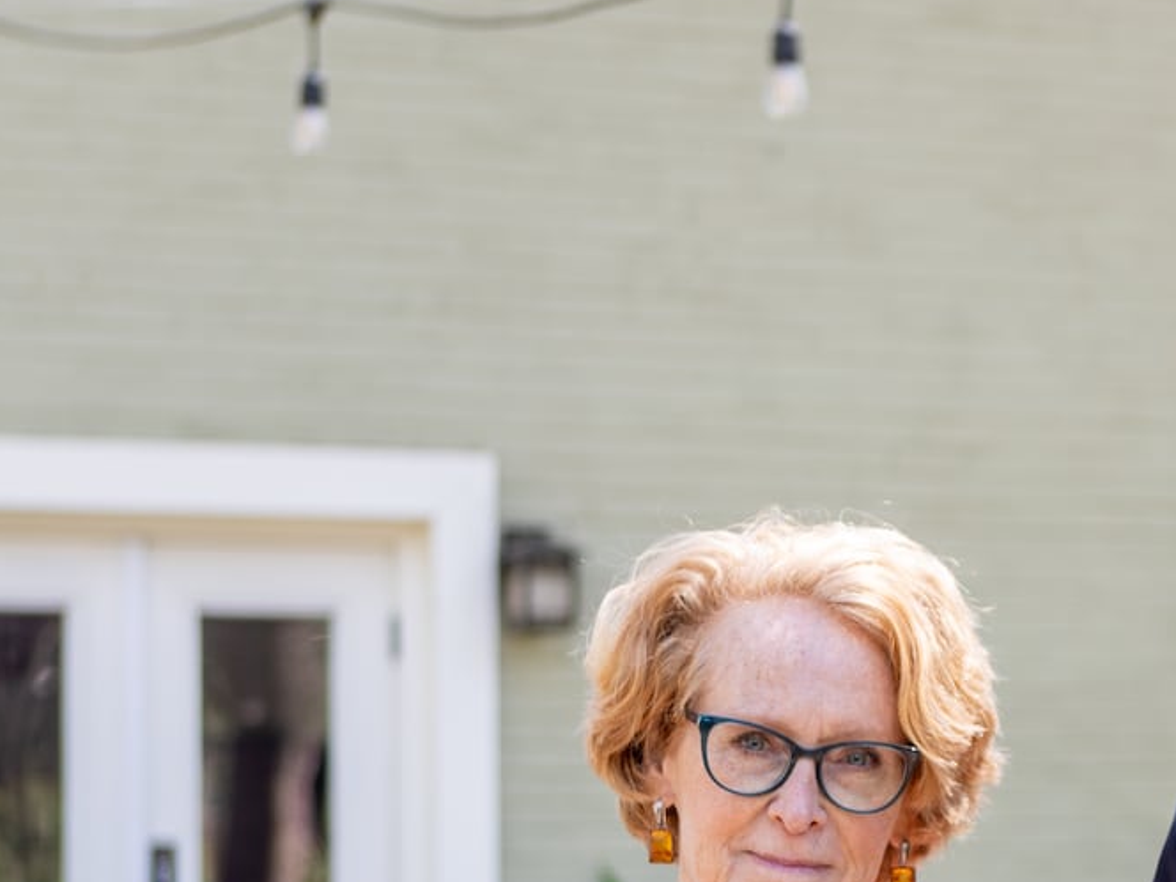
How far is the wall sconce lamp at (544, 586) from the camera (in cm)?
720.7
